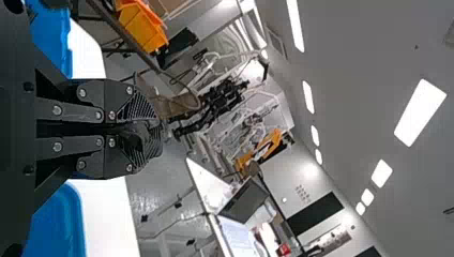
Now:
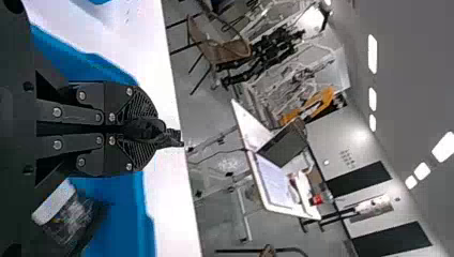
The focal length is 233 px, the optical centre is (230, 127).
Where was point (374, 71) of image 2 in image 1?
[312, 111]
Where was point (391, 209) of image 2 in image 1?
[349, 238]
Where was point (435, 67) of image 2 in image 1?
[359, 107]
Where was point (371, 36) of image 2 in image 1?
[304, 82]
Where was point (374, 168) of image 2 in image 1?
[327, 199]
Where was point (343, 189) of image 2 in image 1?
[303, 225]
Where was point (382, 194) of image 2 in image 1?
[339, 224]
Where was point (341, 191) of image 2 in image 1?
[302, 227]
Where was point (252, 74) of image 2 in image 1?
[203, 123]
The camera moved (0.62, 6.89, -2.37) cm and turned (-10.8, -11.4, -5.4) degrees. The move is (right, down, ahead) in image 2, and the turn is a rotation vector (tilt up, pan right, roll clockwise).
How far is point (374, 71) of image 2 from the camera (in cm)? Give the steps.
In image 1: (312, 111)
Lens distortion: small
With the camera's turn undone = (312, 111) rotated by (10.8, 11.4, 5.4) degrees = (376, 73)
Disparity in x = 376 - 374 = 2 px, too small to triangulate
Depth ≈ 536.1 cm
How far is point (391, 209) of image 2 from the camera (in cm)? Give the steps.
In image 1: (349, 238)
Lens distortion: small
With the camera's turn undone = (349, 238) rotated by (10.8, 11.4, 5.4) degrees = (392, 211)
Disparity in y = 211 - 209 = 2 px, too small to triangulate
Depth ≈ 752.6 cm
